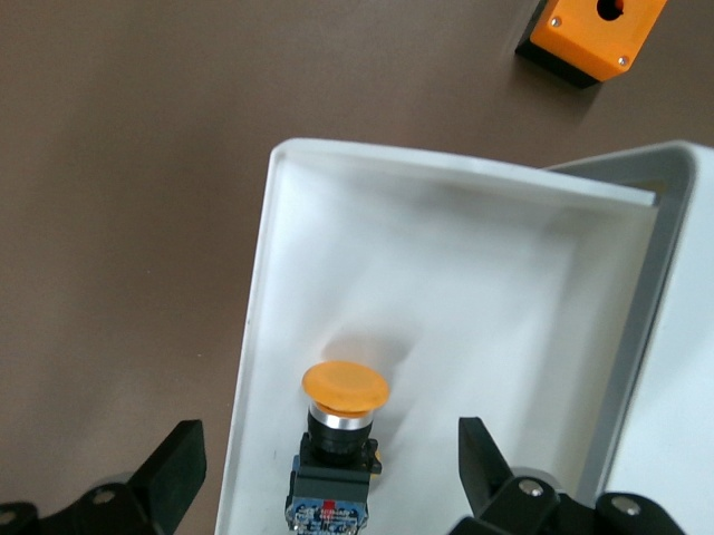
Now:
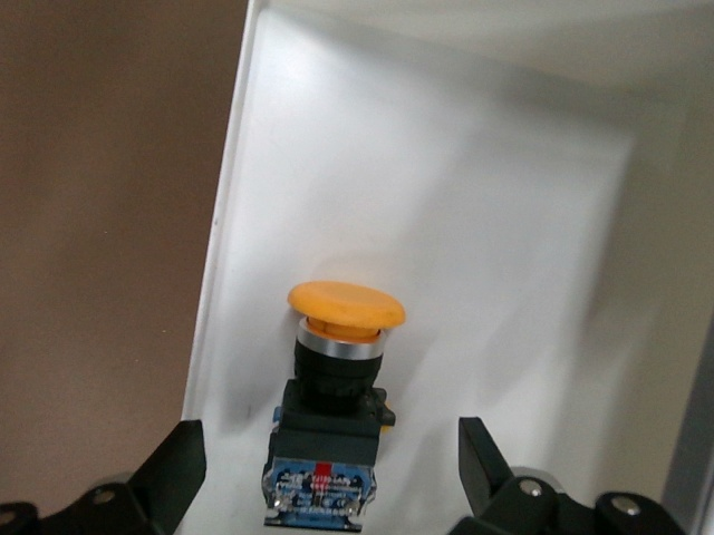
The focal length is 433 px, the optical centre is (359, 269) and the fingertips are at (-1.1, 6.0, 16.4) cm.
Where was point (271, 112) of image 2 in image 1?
[288, 236]
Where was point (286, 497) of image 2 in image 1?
[302, 524]
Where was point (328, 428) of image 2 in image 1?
[332, 476]
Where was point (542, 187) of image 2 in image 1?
[502, 283]
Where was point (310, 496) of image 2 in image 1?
[320, 523]
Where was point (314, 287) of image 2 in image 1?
[320, 373]
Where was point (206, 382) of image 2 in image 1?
[242, 434]
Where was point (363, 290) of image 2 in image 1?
[358, 370]
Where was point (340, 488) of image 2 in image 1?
[341, 518]
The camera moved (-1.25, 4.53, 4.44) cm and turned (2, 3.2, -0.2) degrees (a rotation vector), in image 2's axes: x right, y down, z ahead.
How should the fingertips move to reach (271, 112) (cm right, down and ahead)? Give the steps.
Match in image 1: (288, 236)
Lens distortion: small
Corrected for the turn = (288, 236) rotated by (-2, -3.2, 0.2) degrees = (263, 251)
Parallax in y = 251 − 112 = 139 px
Pixels from centre = 251 − 269 = -18 px
Depth = (focal length × move down − pixels from centre × move ahead) / parallax = (433 × 4.53 − (-18) × 4.44) / 139 = (1961.49 − (-79.92)) / 139 = 2041.41 / 139 = 14.7 cm
Right of the camera = (x − centre x) × depth / focal length = (271 − 359) × 14.7 / 433 = -3.0 cm
Down from the camera = (y − centre y) × depth / focal length = (112 − 269) × 14.7 / 433 = -5.3 cm
From the fingertips = (right, down, depth) − fingertips = (-3.0, -5.3, 14.7) − (-1.1, 6.0, 16.4) = (-1.9, -11.3, -1.7) cm
Between the fingers? no
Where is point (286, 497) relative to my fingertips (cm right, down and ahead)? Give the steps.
Match in image 1: (302, 524)
Lens distortion: small
Corrected for the turn = (302, 524) rotated by (-2, -3.2, 0.2) degrees = (275, 547)
Parallax in y = 547 − 497 = 50 px
Pixels from centre = 547 − 269 = 278 px
Depth = (focal length × move down − pixels from centre × move ahead) / parallax = (433 × 4.53 − 278 × 4.44) / 50 = (1961.49 − 1234.32) / 50 = 727.17 / 50 = 14.5 cm
Right of the camera = (x − centre x) × depth / focal length = (286 − 359) × 14.5 / 433 = -2.4 cm
Down from the camera = (y − centre y) × depth / focal length = (497 − 269) × 14.5 / 433 = 7.6 cm
From the fingertips = (right, down, depth) − fingertips = (-2.4, 7.6, 14.5) − (-1.1, 6.0, 16.4) = (-1.3, 1.6, -1.9) cm
Between the fingers? maybe
